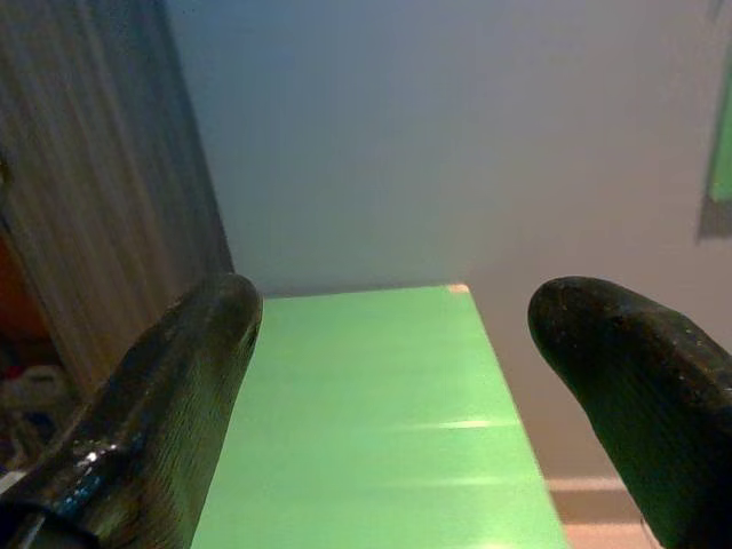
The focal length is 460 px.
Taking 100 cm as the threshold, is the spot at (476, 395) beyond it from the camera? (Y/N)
N
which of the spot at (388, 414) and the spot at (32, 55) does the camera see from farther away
the spot at (32, 55)
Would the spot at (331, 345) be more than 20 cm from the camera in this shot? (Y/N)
Y
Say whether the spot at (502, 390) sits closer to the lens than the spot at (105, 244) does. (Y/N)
Y
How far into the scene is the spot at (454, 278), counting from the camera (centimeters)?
approximately 68.7 cm
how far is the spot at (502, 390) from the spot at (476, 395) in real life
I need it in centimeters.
approximately 2.6 cm
